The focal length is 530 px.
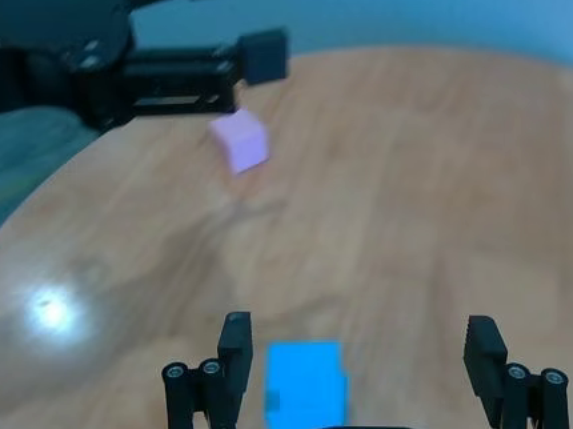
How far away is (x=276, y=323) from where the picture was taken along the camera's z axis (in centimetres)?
30.5

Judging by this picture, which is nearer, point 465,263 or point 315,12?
point 465,263

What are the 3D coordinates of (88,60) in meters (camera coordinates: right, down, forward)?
(-0.064, -0.050, 0.172)

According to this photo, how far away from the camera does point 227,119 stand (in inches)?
15.15

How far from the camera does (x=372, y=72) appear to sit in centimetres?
47.0

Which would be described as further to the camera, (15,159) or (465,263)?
(15,159)

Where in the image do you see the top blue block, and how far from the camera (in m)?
(305, 388), 0.219 m

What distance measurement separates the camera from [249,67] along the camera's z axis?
189mm

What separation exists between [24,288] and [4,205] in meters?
1.232

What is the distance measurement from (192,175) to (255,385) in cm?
17.1

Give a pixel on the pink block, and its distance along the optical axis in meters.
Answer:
(241,140), 0.372 meters

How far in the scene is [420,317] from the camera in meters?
0.299

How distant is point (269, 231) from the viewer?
352 millimetres

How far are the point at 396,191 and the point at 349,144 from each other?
6.0cm

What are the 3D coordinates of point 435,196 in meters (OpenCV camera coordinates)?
(0.104, -0.013, 0.361)

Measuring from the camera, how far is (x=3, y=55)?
0.178m

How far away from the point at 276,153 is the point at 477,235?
16.0 cm

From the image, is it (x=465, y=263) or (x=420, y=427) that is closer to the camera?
(x=420, y=427)

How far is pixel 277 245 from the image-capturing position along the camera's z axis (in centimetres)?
34.3
